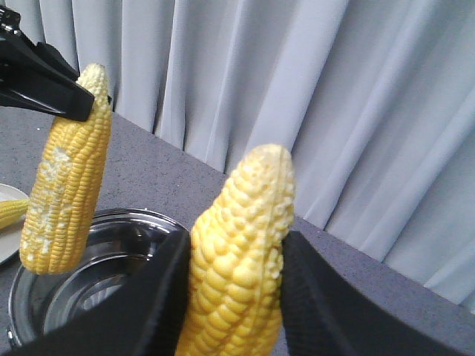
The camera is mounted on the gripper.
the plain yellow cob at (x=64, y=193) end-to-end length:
17.7 cm
